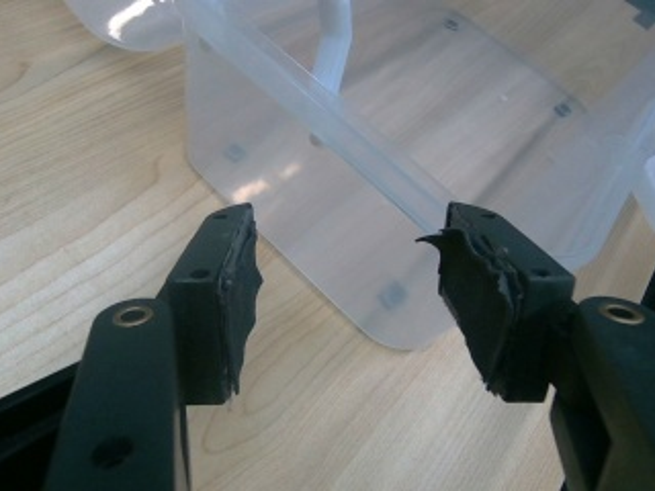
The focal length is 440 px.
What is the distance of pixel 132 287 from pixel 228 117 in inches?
3.47

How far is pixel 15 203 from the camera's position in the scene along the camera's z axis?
0.668 ft

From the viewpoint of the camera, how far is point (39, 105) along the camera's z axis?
0.767 ft

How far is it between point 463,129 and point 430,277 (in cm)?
13.1

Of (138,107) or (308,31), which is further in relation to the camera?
(308,31)

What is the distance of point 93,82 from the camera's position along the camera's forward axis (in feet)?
0.824

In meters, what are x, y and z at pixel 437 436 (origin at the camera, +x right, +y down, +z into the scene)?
(0.050, 0.088, 0.204)

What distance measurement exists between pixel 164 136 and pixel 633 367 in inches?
9.49

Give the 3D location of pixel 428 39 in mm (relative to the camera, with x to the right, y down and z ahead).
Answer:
(84, -170, 367)

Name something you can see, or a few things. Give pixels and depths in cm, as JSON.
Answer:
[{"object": "box", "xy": [459, 123], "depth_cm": 32.3}]

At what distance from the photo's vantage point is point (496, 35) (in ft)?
1.320

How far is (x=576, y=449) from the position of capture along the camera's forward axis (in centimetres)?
6.8

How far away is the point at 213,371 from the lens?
0.081m

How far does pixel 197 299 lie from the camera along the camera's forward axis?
7.7 cm

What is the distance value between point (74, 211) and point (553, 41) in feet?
1.443

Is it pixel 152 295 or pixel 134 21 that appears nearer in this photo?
pixel 152 295

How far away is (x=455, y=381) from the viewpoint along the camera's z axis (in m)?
0.221
